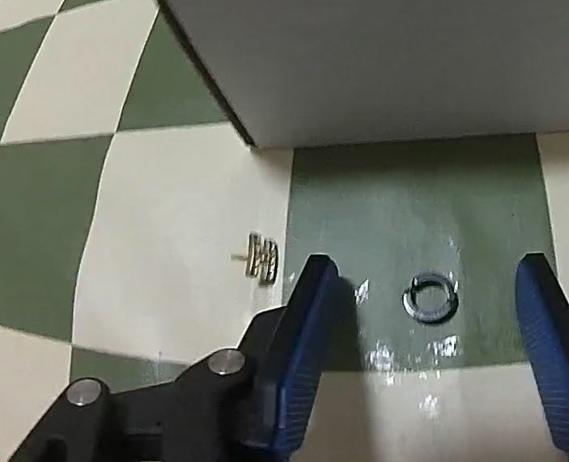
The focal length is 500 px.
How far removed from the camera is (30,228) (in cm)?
18.2

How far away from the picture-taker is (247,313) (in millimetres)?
143

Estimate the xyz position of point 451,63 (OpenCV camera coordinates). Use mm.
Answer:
(40, -40, 110)

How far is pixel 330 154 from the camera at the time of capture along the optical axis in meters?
0.153

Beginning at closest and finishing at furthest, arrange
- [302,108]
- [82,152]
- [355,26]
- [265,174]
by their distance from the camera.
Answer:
[355,26], [302,108], [265,174], [82,152]

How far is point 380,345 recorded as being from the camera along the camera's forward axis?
5.04 inches

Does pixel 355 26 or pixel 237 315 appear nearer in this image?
pixel 355 26

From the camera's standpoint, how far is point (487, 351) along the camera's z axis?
11.8 centimetres

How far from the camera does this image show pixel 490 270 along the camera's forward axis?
0.125m

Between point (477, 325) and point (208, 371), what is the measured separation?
0.074 metres

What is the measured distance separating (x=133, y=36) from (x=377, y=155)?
0.426 ft

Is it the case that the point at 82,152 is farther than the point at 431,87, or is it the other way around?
the point at 82,152

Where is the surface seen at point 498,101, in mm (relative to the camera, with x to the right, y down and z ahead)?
(57, -34, 121)

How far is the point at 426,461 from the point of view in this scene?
11.4 cm

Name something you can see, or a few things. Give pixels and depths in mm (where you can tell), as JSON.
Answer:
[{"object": "open white cardboard box", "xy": [503, 41], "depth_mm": 99}, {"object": "small dark metal ring", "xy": [431, 296]}]

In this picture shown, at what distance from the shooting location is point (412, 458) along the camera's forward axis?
0.115 meters

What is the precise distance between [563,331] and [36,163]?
200 millimetres

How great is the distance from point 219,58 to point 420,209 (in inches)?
2.72
